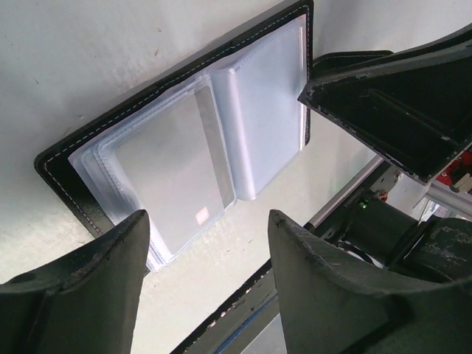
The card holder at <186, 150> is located 1.3 inches from the end effector's fingertips.
